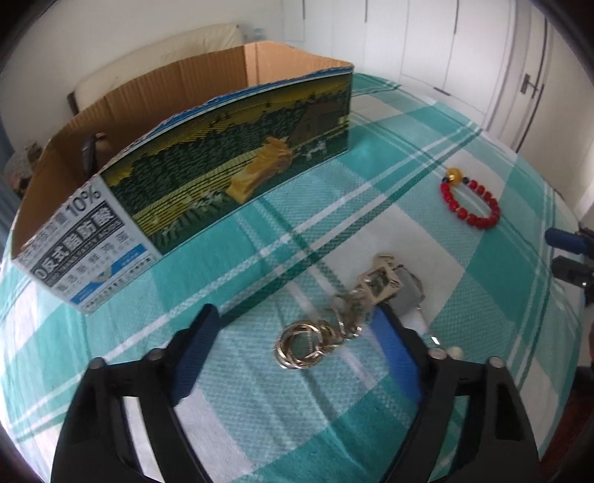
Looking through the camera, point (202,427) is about 0.084 m away.
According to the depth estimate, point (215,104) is 0.095 m from the camera.
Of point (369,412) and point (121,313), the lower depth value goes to point (369,412).
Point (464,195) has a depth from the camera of 0.169 m.
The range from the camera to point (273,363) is 0.105 m.
